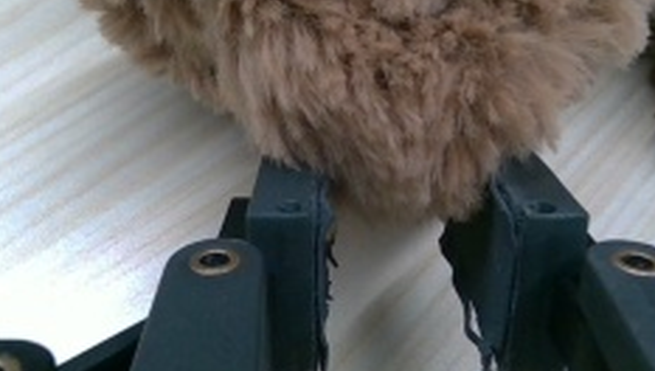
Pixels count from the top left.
Q: camera to pixel column 215, row 268 distance pls
[cm]
A: 7.2
Q: Compute the norm of the vector from pixel column 268, row 141 to pixel column 594, row 206. [cm]
A: 9.2
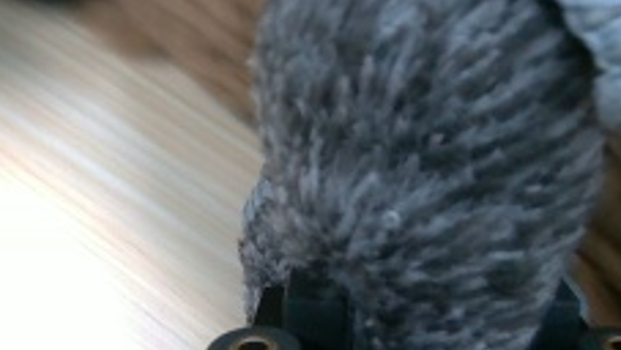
Q: camera to pixel column 20, row 17 distance pls
[cm]
A: 16.5
Q: Compute the norm of the vector from pixel column 384, row 12 to pixel column 105, row 179. [cm]
A: 10.4
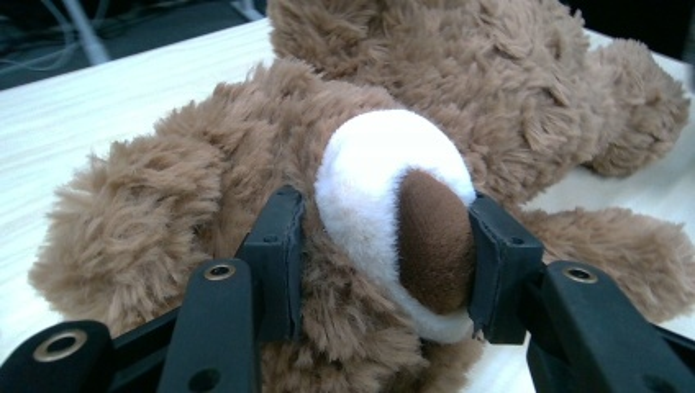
Q: camera to the white muzzle at column 386, row 203 distance pls
[cm]
A: 8.7
Q: Compute the norm of the vector from pixel column 104, row 22 to the white muzzle at column 386, row 203. [cm]
A: 224.8
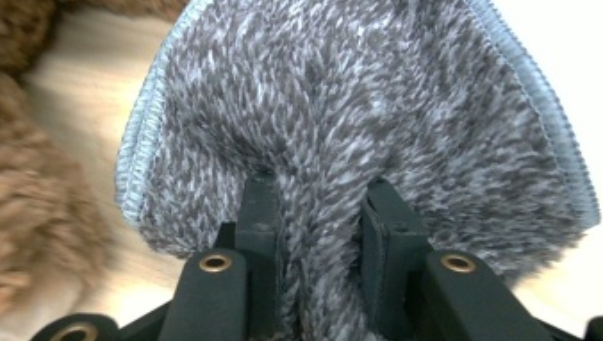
Q: camera to pixel column 289, row 72 distance pls
[cm]
A: 9.3
Q: Compute the norm of the vector from pixel column 346, row 175 to pixel column 464, row 200. [cm]
A: 3.0
